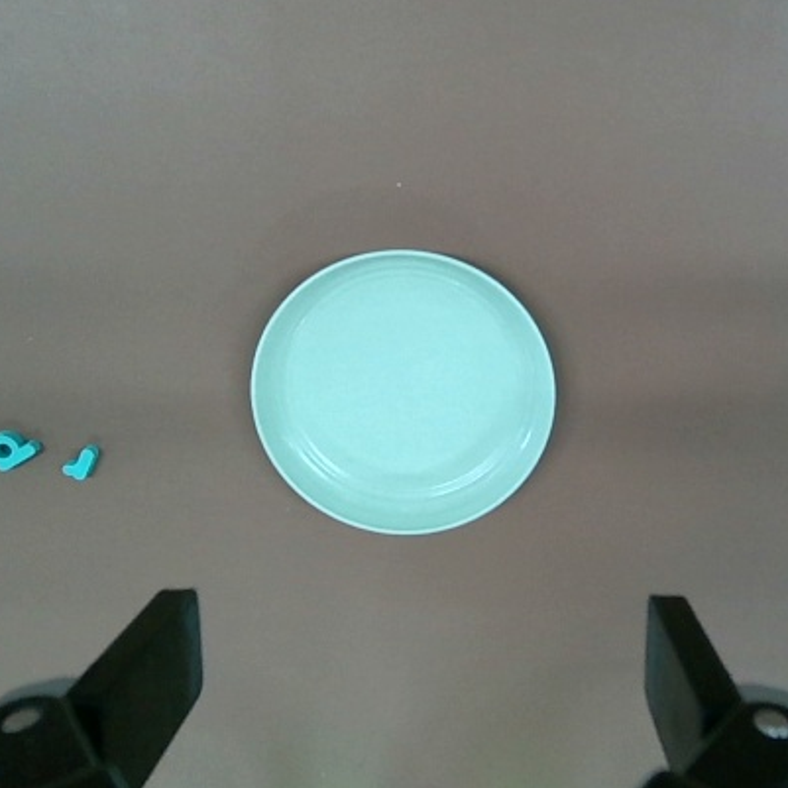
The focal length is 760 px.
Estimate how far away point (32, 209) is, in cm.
48.4
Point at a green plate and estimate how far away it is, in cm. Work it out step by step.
Position in the image: (401, 394)
Endpoints: (250, 393), (555, 393)
Size in the image = 555 − 250 = 305 px
True size ≈ 19.9 cm
Depth = focal length × true size / size in the image = 760 × 19.9 / 305 = 49.6 cm
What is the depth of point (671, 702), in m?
0.129
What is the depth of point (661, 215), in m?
0.489
